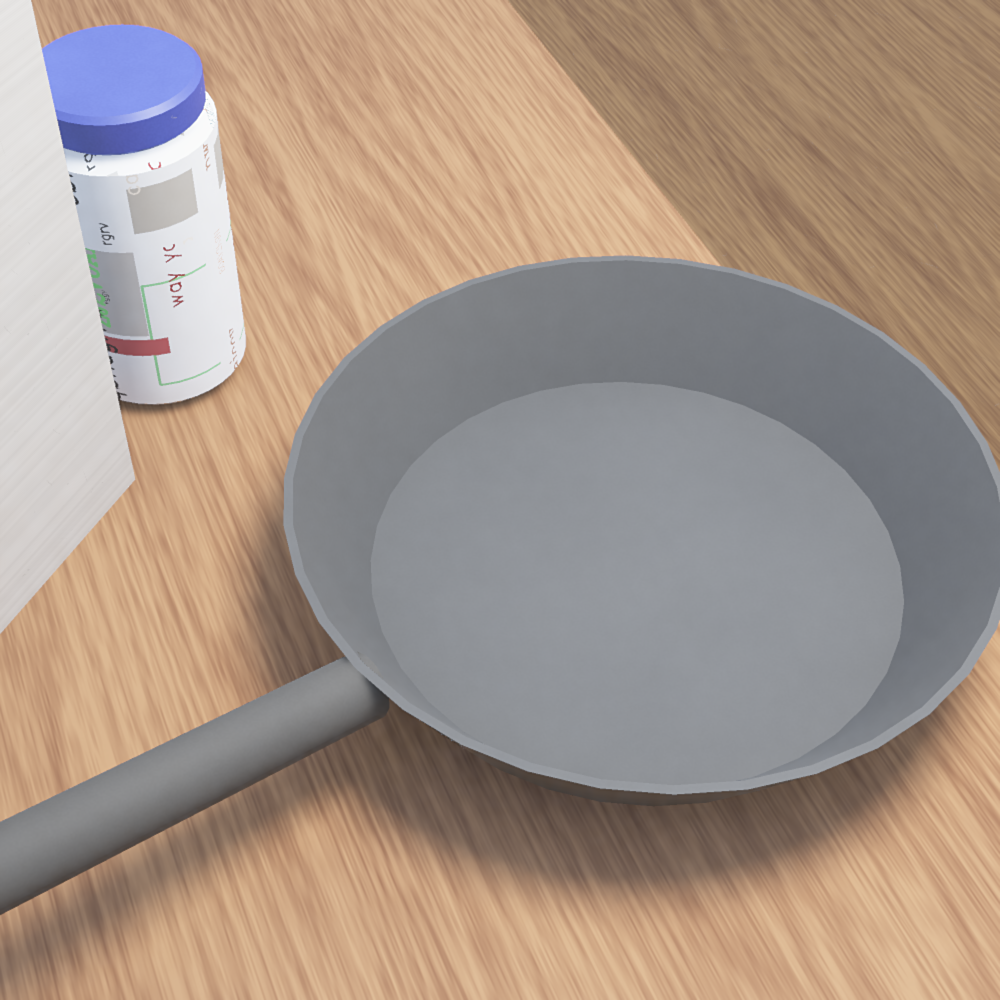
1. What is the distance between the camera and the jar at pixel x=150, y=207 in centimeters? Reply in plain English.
That's 53.8 centimeters.
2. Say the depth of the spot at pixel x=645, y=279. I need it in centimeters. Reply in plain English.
Its depth is about 60.6 centimeters.
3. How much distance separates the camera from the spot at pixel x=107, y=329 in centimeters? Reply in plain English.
About 57.7 centimeters from the camera.
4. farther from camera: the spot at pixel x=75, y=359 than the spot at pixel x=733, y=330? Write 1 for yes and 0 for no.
0
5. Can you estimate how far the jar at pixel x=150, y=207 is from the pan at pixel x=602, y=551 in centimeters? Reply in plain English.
About 19.6 centimeters.
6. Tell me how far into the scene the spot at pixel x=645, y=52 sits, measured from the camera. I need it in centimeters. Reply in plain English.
Somewhere near 218.4 centimeters.
